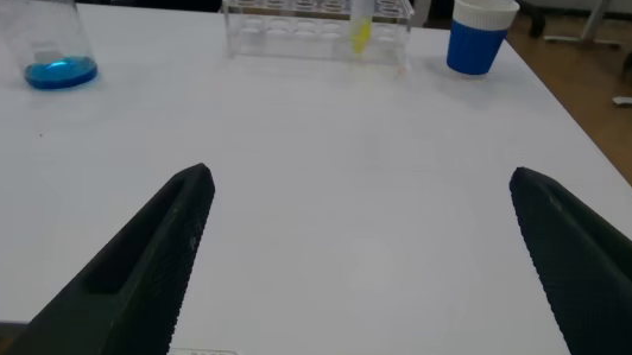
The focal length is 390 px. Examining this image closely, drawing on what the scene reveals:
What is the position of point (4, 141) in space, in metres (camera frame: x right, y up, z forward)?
(-0.290, 0.033, 0.371)

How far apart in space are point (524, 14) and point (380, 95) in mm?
3280

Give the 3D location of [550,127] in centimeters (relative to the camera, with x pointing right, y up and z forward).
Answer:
(26.9, 5.7, 42.9)

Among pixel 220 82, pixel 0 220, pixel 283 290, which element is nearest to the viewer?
pixel 283 290

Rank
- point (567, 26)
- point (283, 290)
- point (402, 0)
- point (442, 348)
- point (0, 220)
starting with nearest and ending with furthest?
point (442, 348), point (283, 290), point (0, 220), point (402, 0), point (567, 26)

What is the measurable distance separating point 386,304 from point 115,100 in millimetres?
365

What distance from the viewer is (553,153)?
0.391 m

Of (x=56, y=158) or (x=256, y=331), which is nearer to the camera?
(x=256, y=331)

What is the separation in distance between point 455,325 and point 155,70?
17.51 inches

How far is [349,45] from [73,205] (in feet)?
1.241

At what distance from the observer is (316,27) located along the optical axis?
0.531 metres

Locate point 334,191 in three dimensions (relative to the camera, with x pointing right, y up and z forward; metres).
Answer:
(0.016, -0.013, 0.335)

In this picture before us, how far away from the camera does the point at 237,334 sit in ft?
0.764

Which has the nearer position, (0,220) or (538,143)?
(0,220)

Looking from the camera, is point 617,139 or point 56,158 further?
point 617,139

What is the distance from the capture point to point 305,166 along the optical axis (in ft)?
1.180

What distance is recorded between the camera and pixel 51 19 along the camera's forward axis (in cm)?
40.2

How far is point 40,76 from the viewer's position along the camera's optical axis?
1.407 ft

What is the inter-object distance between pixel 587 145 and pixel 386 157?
0.749ft

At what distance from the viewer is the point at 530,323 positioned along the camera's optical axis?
24.4 cm

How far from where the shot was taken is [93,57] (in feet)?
1.520

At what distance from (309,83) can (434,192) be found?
22.2cm

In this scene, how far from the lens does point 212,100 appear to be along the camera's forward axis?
44.2 cm
